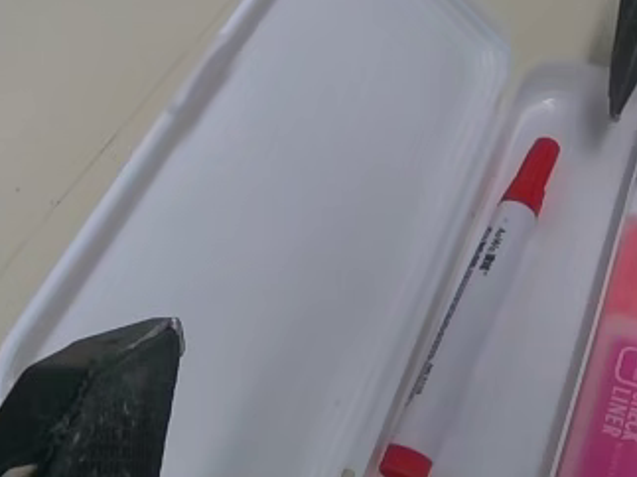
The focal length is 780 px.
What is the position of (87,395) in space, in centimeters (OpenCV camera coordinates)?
(-2.2, 1.5, 7.5)

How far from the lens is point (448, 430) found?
21.4 cm

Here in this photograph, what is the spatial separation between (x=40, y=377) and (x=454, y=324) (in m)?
0.16

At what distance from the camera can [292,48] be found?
0.756 feet

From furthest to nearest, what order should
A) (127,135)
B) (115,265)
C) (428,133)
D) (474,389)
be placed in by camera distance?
(127,135)
(428,133)
(474,389)
(115,265)

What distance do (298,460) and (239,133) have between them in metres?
0.09

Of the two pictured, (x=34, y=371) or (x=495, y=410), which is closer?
(x=34, y=371)

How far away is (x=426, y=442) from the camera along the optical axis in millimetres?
208

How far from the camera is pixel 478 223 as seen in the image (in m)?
0.25

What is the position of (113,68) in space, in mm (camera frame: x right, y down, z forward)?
(-86, -72, 341)

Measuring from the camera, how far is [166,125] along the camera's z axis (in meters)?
0.20

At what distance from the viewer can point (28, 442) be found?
0.07 m

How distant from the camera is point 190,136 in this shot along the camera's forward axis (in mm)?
207

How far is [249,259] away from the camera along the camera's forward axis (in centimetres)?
20.9

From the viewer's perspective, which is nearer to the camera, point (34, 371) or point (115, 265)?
point (34, 371)

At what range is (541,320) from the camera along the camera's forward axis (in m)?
0.23

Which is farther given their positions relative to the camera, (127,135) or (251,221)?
(127,135)

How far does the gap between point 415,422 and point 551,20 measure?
0.577 ft

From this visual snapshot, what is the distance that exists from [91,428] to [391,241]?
17.4 centimetres

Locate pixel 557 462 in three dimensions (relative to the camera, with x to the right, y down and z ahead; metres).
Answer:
(0.061, 0.057, 0.192)

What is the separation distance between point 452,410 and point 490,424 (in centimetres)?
1.2

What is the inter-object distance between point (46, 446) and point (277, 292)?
5.72 inches

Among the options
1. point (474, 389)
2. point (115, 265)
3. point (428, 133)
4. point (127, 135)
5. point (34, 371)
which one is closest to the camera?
point (34, 371)
